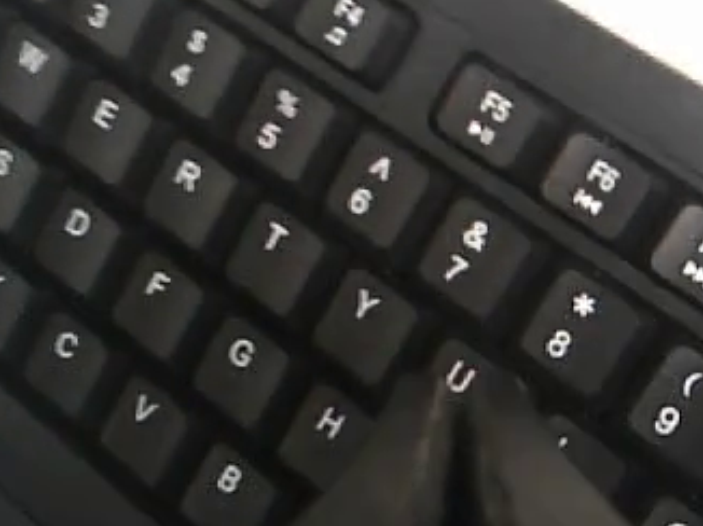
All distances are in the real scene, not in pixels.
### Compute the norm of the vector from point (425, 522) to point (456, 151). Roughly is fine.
0.09 m

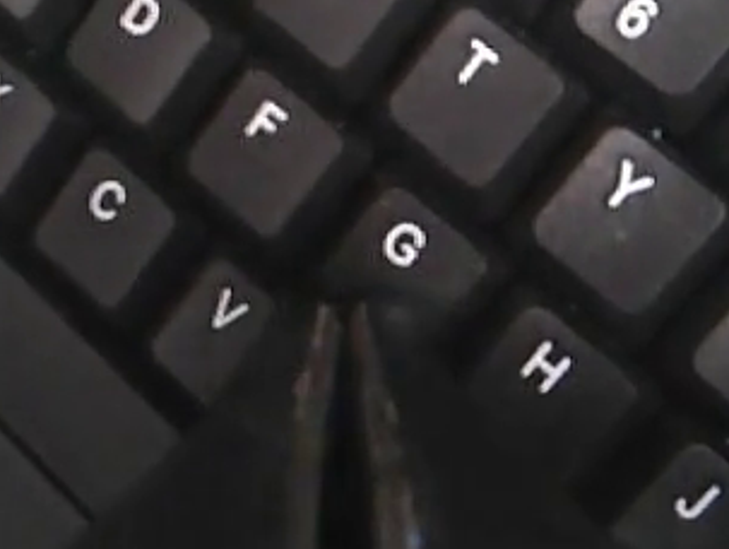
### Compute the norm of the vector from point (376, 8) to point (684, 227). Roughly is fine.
0.04 m

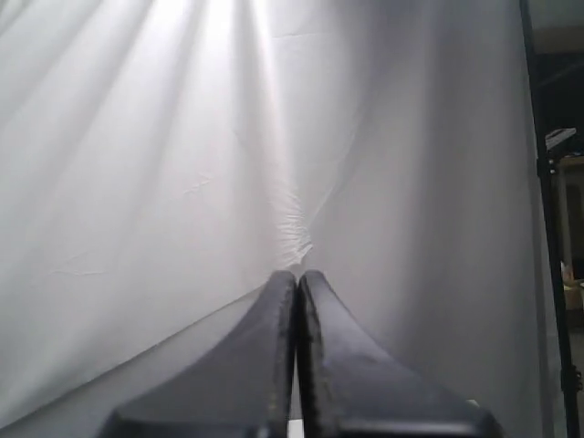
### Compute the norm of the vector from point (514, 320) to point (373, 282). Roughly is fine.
0.32 m

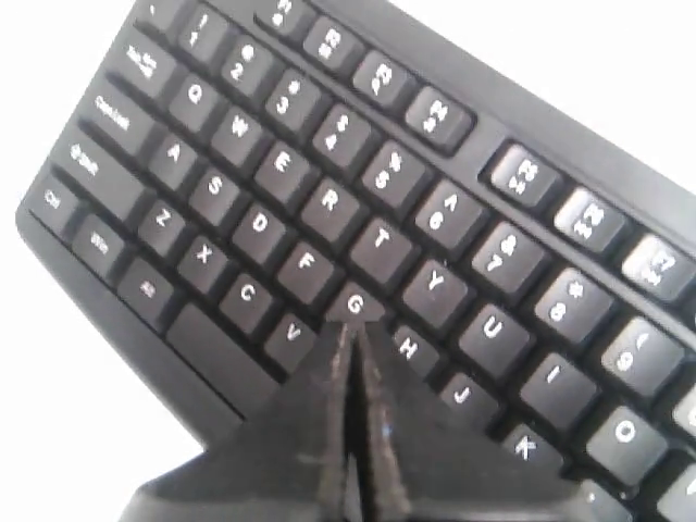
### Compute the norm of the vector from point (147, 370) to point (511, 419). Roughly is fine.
0.12 m

